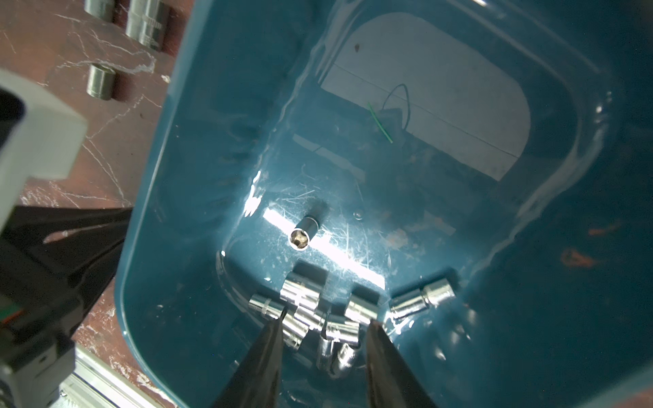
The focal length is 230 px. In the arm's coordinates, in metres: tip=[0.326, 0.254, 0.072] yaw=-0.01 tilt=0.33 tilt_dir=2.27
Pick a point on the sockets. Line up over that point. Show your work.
Sockets: pixel (302, 292)
Spot straight below the gripper: (341, 264)
Gap right in the picture ≈ -0.024 m
Gap up in the picture ≈ -0.014 m
Picture right, in the arm's axes = (cos(yaw), sin(yaw)) = (cos(-0.01), sin(-0.01)) = (1.000, -0.010)
Picture up, in the arm's axes = (-sin(yaw), cos(yaw)) = (0.010, 1.000)
Move = gap right * picture right + gap up * picture up = -0.024 * (1.000, -0.010) + (-0.014) * (0.010, 1.000) = (-0.024, -0.014) m
Target = tip + move = (0.326, 0.254) + (-0.024, -0.014) = (0.302, 0.240) m
Distance to move = sqrt((-0.024)^2 + (-0.014)^2) = 0.028 m
Lined up before moving (within 0.02 m)? 0.028 >= 0.02, so no
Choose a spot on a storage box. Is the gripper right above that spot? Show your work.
Storage box: pixel (198, 140)
Spot straight below the gripper: (341, 264)
Gap right in the picture ≈ -0.058 m
Gap up in the picture ≈ 0.072 m
Picture right, in the arm's axes = (cos(yaw), sin(yaw)) = (cos(-0.01), sin(-0.01)) = (1.000, -0.010)
Picture up, in the arm's axes = (-sin(yaw), cos(yaw)) = (0.010, 1.000)
Move = gap right * picture right + gap up * picture up = -0.058 * (1.000, -0.010) + 0.072 * (0.010, 1.000) = (-0.057, 0.073) m
Target = tip + move = (0.326, 0.254) + (-0.057, 0.073) = (0.269, 0.327) m
Distance to move = sqrt((-0.057)^2 + 0.073^2) = 0.093 m
Lined up (within 0.02 m)? 0.093 >= 0.02, so no
